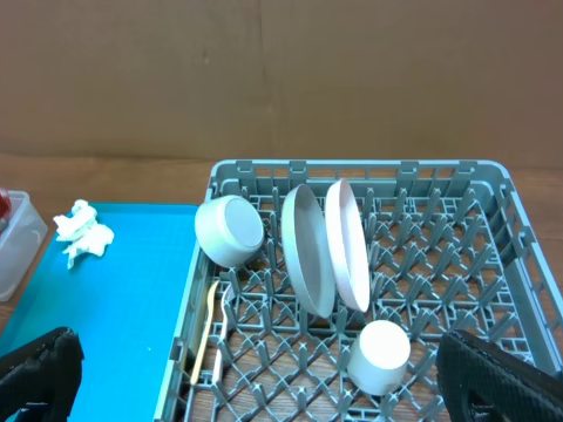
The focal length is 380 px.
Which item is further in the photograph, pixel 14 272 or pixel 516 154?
pixel 516 154

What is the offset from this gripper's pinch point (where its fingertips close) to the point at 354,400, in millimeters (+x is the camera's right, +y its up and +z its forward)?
(102, -215, 412)

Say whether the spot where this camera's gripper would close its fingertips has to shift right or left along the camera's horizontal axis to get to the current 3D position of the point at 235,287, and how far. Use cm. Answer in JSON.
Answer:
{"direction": "left", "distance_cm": 6.7}

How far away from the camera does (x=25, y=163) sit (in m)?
0.86

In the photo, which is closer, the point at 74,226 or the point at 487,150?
the point at 74,226

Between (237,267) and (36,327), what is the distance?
346 millimetres

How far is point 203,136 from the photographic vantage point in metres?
0.79

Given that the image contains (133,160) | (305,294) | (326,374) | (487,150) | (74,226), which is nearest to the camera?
(305,294)

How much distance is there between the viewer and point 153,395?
52.6 cm

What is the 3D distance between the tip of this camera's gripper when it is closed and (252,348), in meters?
0.49

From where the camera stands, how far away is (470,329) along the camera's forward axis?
558mm

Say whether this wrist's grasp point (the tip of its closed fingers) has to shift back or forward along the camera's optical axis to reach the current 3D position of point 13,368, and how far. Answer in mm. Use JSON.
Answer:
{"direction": "back", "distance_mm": 27}

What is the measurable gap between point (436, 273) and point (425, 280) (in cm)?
3.2

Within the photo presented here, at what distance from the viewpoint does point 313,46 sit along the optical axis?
2.006 feet

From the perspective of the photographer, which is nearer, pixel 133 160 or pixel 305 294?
pixel 305 294

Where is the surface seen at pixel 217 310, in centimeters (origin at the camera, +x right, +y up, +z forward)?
(-10.0, -15.3, 58.4)

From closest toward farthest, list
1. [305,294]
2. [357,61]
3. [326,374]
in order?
[305,294], [326,374], [357,61]

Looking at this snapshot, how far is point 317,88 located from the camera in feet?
2.21

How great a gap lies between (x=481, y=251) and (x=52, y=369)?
647 millimetres

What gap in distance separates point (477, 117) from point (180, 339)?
0.61 m

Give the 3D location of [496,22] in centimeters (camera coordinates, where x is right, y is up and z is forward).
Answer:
(30.8, 27.0, 56.0)

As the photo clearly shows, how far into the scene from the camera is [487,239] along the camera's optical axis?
0.65 m

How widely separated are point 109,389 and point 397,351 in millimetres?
403

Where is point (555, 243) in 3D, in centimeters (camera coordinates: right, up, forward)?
(45.2, -5.3, 65.4)

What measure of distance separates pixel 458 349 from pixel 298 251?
1.283 feet

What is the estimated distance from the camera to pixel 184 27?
60.6 cm

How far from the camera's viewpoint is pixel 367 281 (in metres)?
0.56
